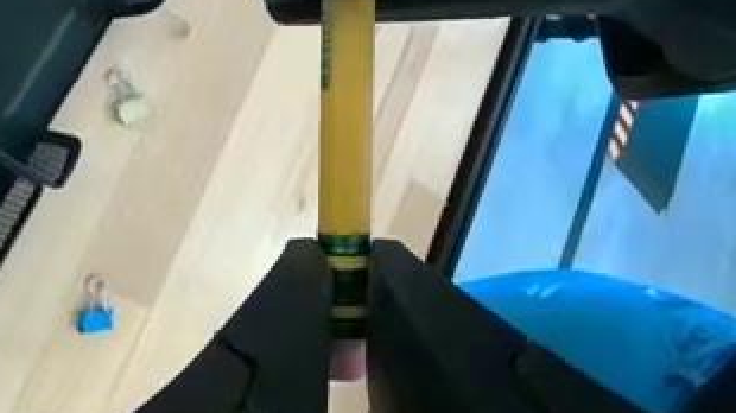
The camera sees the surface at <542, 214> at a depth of 190.5 centimetres.
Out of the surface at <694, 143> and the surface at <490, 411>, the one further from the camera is the surface at <694, 143>.
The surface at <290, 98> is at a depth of 41.8 centimetres.
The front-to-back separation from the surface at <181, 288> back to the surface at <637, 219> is 181.2 centimetres.
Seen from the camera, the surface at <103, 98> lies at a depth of 33.1 centimetres.
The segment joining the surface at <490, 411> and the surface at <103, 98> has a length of 30.4 centimetres.
